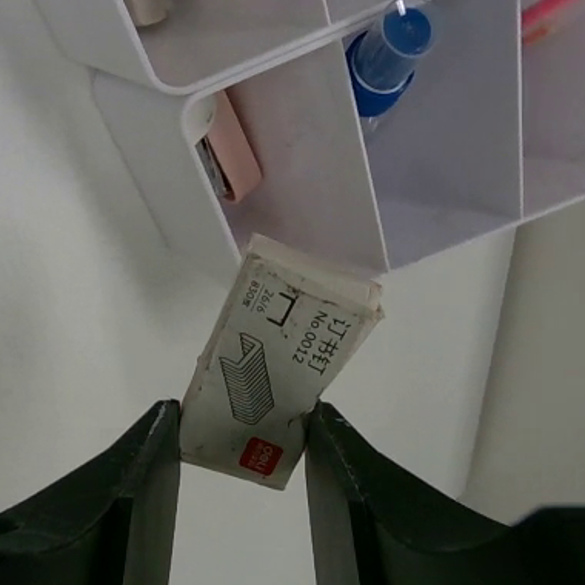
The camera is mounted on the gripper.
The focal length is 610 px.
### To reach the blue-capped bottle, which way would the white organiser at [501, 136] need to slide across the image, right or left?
Left.

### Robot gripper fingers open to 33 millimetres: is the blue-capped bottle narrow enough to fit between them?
Yep.

